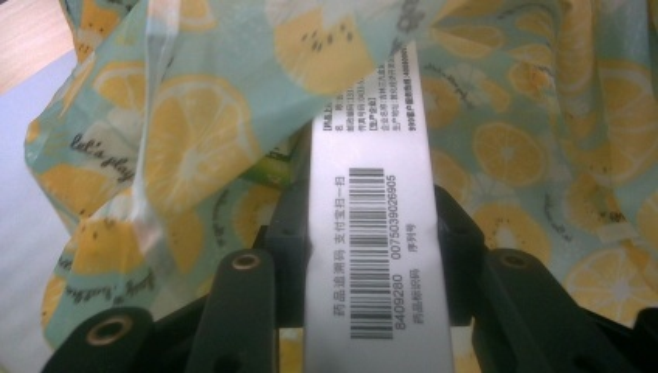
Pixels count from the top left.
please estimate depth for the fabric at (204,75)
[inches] 3.3 in
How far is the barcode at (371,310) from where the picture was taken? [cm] 6.4 cm
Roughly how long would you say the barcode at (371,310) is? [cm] 3.6 cm
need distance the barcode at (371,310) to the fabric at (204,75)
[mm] 68 mm
